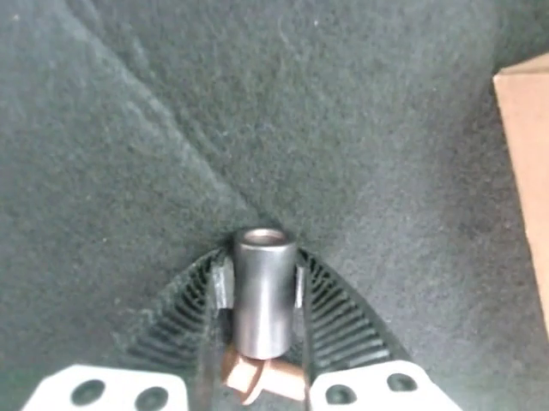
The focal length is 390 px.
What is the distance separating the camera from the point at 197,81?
127mm

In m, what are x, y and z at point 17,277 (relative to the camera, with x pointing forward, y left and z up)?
(0.135, 0.093, -0.025)

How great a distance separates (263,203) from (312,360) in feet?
0.224

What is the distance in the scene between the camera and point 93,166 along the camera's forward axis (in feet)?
0.417

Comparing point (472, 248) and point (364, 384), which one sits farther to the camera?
point (472, 248)

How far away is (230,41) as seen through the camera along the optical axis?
125 millimetres

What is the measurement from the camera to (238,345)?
12.6cm

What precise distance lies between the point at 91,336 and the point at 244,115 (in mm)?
99

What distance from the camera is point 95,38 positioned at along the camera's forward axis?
0.118 m

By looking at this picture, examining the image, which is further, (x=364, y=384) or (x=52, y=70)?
(x=52, y=70)

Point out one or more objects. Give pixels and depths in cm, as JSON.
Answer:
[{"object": "dark grey sleeve", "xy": [264, 292], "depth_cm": 11.9}]

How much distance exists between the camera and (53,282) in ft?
0.451

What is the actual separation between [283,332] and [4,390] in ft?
0.353

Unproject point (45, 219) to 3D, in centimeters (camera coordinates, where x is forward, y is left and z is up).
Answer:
(13.0, 8.0, -0.5)

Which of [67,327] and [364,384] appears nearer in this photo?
[364,384]

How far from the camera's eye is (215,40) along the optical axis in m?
0.124

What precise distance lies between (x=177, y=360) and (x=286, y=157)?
7.9 cm

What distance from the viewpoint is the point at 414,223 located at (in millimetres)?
156
